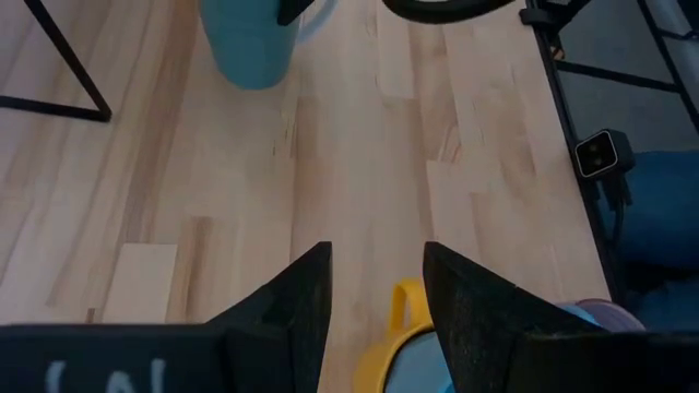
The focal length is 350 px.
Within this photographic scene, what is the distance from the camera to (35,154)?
29.3 centimetres

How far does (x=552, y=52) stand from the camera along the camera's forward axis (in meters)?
0.504

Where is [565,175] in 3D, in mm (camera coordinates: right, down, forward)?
(256, -30, 422)

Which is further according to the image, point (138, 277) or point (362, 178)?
point (362, 178)

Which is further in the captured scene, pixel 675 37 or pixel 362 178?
pixel 675 37

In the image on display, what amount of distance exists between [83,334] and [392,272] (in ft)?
0.997

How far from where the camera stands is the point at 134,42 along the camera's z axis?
0.356 metres

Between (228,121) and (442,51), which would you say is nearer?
(228,121)

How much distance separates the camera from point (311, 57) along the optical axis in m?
0.400

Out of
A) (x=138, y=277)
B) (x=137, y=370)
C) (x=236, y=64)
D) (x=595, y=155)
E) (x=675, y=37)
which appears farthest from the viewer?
(x=675, y=37)

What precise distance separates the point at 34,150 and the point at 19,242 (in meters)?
0.081

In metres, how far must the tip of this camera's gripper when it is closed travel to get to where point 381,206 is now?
0.241

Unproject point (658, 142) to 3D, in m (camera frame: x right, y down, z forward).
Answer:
(1.545, -0.293, 1.766)

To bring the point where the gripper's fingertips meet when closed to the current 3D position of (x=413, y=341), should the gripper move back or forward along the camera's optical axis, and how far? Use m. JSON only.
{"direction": "forward", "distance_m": 0.100}

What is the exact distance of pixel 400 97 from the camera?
1.336ft

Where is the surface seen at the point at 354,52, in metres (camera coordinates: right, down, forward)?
(0.003, -0.174, 0.417)

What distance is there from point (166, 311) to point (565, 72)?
6.923 ft

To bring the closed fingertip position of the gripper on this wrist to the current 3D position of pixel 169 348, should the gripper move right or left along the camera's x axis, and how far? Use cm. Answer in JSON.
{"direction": "left", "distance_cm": 2.8}

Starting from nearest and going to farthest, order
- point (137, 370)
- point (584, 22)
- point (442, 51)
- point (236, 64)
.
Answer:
point (137, 370) → point (236, 64) → point (442, 51) → point (584, 22)

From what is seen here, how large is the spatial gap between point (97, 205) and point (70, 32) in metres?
0.190

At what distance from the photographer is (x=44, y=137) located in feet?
0.984

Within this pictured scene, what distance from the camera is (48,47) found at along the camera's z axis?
13.06 inches

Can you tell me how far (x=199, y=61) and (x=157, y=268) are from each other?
0.214 metres

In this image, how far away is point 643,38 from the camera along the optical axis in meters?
2.121

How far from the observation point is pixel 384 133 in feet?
1.256

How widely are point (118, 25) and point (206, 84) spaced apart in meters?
0.112

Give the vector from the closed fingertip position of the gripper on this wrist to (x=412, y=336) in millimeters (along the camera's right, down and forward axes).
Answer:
(26, 63, 104)
